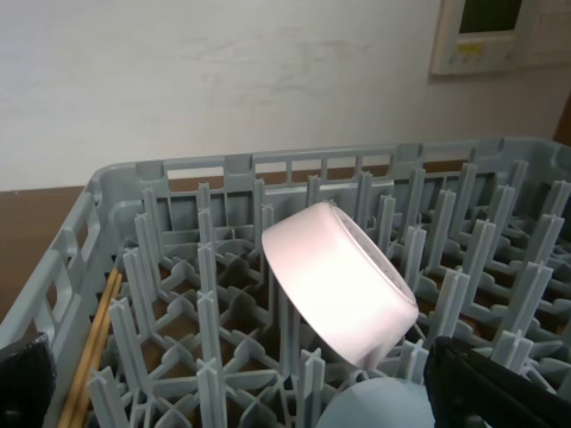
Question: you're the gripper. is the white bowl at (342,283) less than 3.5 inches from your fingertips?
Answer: nope

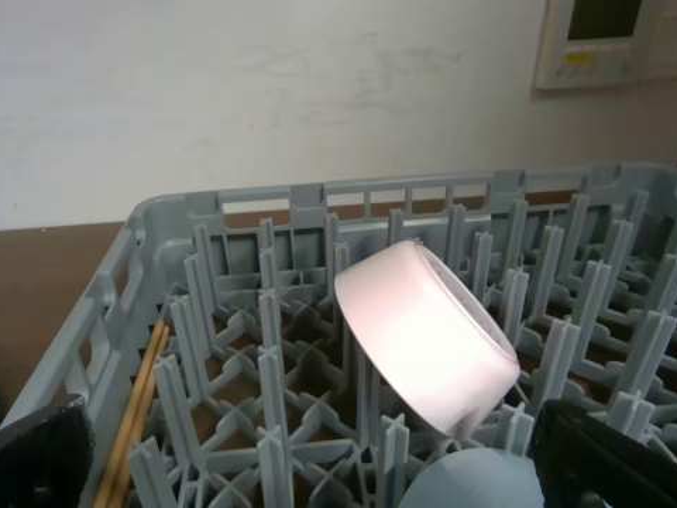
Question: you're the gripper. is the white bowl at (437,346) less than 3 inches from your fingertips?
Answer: nope

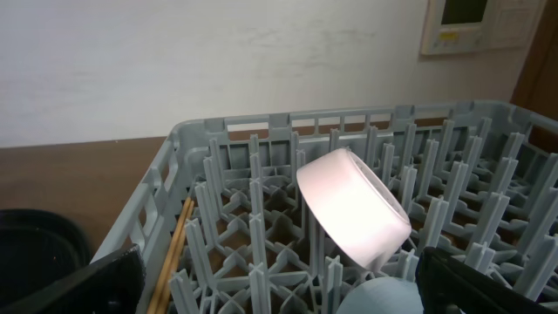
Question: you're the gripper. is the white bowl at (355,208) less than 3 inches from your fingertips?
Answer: nope

